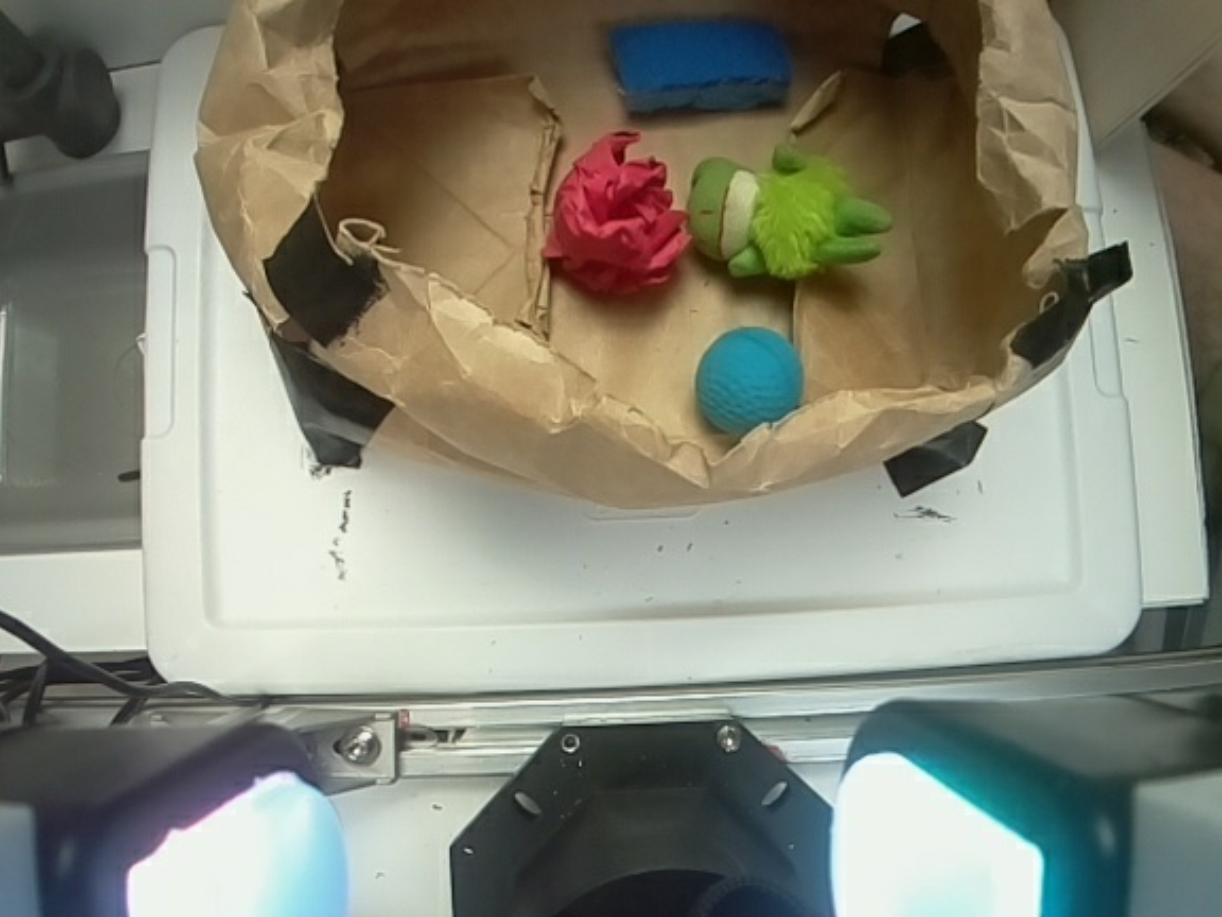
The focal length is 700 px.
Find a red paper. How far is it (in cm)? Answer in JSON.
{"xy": [618, 211], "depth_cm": 24.5}
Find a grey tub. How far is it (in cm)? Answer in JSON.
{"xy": [20, 406], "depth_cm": 36.7}
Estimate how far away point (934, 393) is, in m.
0.16
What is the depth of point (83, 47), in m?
0.29
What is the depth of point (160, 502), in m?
0.29
